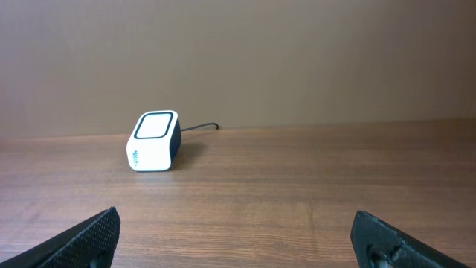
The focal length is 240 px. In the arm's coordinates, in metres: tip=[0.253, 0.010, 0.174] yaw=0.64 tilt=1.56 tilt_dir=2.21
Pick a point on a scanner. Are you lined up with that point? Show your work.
Scanner: at (155, 140)
Where the gripper would land if lowered straight down: below the picture
Gap right in the picture ≈ -0.170 m
Gap up in the picture ≈ 0.350 m
Picture right, in the arm's axes = (cos(yaw), sin(yaw)) = (cos(0.64), sin(0.64)) = (0.802, 0.597)
Picture up, in the arm's axes = (-sin(yaw), cos(yaw)) = (-0.597, 0.802)
Move = gap right × picture right + gap up × picture up = -0.170 × (0.802, 0.597) + 0.350 × (-0.597, 0.802) = (-0.345, 0.179) m
New position = tip + move = (0.253, 0.010) + (-0.345, 0.179) = (-0.092, 0.189) m
Length of the move = √((-0.345)² + 0.179²) = 0.389 m
Lined up (within 0.02 m)? 0.389 ≥ 0.02, so no
